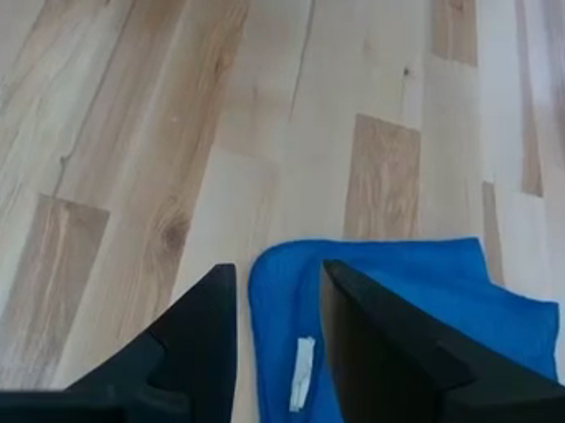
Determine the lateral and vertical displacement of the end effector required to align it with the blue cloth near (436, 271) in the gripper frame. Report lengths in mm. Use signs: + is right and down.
[111, 93]
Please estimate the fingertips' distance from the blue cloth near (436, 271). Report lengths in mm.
229
